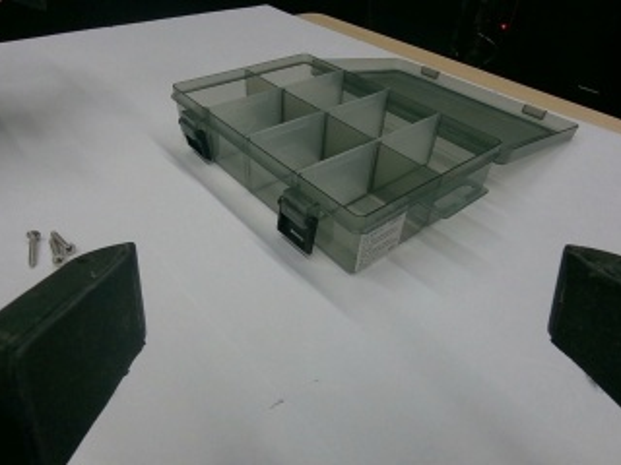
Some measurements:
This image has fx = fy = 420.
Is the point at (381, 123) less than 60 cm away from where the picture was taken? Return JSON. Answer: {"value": true}
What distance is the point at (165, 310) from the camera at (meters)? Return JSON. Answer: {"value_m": 0.204}
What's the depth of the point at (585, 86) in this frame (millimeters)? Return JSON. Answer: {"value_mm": 1677}
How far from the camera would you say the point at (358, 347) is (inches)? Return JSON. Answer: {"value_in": 7.6}
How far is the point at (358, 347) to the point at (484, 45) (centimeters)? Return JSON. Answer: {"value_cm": 201.1}
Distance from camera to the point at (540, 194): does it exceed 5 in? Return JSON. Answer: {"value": true}
